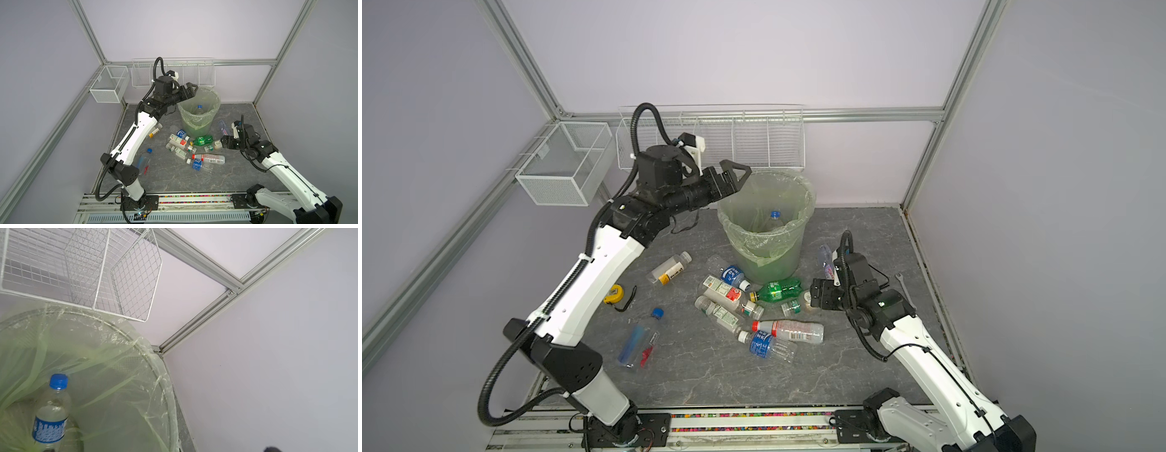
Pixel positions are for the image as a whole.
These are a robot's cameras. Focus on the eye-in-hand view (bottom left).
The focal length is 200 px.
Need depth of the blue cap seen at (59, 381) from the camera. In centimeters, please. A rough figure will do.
About 30 cm.
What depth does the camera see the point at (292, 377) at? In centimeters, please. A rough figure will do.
About 63 cm.
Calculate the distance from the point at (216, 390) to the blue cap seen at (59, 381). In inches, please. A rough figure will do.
About 22 in.
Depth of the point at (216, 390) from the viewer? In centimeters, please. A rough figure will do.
About 75 cm.
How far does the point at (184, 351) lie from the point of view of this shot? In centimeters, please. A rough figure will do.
About 84 cm.
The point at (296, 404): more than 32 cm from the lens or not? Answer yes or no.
Yes.
